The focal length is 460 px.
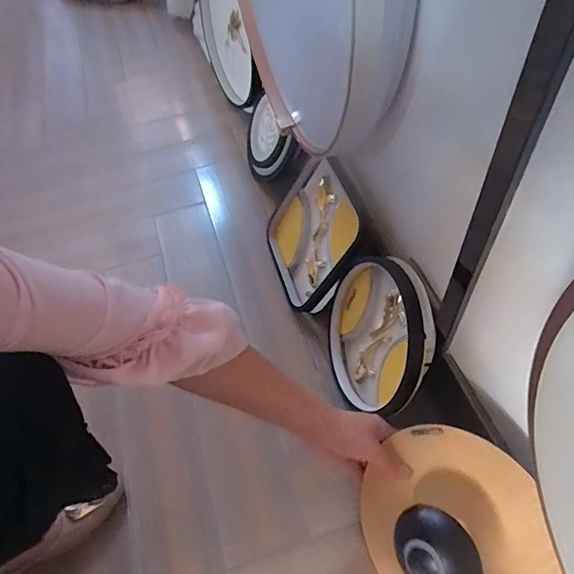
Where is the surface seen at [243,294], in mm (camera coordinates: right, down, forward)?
(-82, 13, 865)

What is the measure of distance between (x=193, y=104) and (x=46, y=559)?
990mm

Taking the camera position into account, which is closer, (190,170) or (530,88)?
(530,88)

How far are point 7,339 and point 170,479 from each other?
364 mm

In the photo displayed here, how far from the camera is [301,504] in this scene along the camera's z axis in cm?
55.1

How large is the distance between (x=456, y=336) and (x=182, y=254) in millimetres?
500

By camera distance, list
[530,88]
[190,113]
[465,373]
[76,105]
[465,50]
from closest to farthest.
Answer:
[530,88] → [465,50] → [465,373] → [76,105] → [190,113]

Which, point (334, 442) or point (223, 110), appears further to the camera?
point (223, 110)

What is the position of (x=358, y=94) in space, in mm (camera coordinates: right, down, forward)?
(71, -191, 458)

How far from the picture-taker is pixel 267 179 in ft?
2.88

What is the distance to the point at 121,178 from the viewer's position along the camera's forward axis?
2.937 feet

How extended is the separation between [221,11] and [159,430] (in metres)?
0.96

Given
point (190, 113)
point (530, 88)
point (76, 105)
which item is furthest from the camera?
point (190, 113)

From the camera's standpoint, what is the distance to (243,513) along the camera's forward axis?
554 millimetres

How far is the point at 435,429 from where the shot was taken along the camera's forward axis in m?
0.47

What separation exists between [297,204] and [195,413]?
389 millimetres

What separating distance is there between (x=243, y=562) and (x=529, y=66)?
1.835ft

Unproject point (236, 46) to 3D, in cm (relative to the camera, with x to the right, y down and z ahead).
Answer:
(-10.9, -52.1, 99.6)

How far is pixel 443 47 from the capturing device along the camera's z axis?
0.44m

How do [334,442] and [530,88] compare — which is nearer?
[530,88]

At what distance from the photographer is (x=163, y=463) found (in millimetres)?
564

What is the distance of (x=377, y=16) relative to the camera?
385 millimetres

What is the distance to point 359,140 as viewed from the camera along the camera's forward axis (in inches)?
20.62
